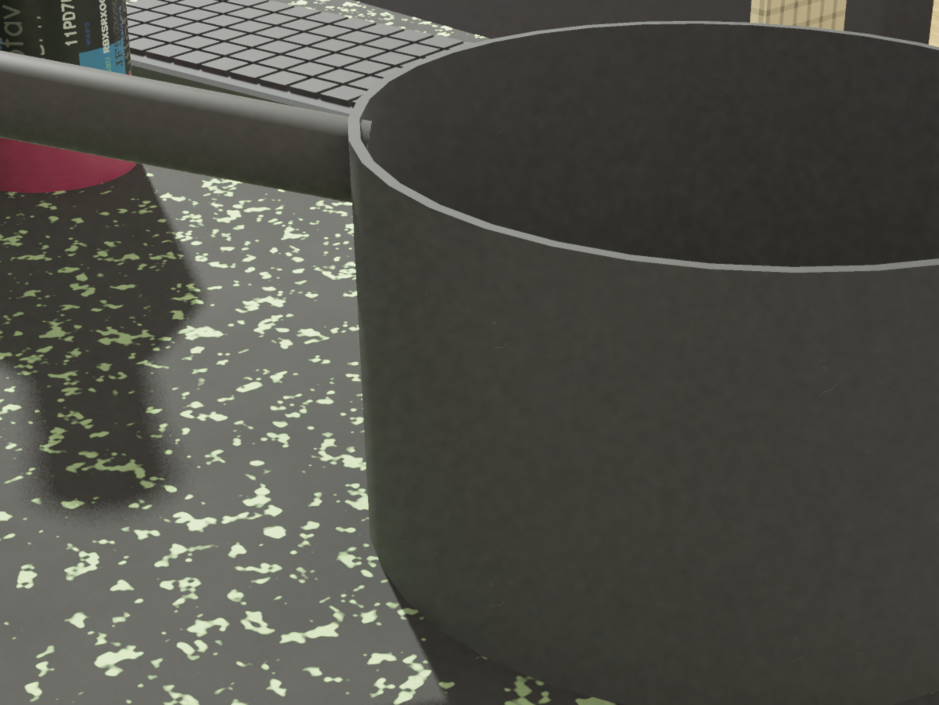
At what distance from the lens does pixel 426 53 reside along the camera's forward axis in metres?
0.868

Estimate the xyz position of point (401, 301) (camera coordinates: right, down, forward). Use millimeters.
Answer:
(-16, -12, 422)

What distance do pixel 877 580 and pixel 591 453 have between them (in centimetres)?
7.2

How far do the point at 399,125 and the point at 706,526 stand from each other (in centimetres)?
16.1

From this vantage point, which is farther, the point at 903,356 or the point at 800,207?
the point at 800,207

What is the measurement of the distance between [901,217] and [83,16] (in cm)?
34.9

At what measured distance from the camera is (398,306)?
42.4 centimetres

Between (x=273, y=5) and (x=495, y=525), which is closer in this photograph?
(x=495, y=525)

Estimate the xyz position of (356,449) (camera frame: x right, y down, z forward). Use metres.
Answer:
(-0.034, 0.029, 0.537)

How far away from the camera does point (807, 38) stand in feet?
1.770

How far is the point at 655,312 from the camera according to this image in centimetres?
37.5

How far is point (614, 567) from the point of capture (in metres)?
0.406

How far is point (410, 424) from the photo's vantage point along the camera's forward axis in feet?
1.426

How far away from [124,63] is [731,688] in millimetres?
438

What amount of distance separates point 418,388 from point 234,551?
0.296 ft

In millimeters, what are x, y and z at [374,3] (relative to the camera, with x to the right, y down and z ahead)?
(-179, -658, 3347)

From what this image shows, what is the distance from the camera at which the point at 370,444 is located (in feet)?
1.539

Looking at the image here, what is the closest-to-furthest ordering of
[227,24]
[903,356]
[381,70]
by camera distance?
1. [903,356]
2. [381,70]
3. [227,24]

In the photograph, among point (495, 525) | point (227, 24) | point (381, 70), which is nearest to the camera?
point (495, 525)

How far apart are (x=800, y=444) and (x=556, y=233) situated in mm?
191

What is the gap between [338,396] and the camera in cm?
56.9

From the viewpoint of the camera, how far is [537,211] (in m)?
0.555

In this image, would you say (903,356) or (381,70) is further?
(381,70)
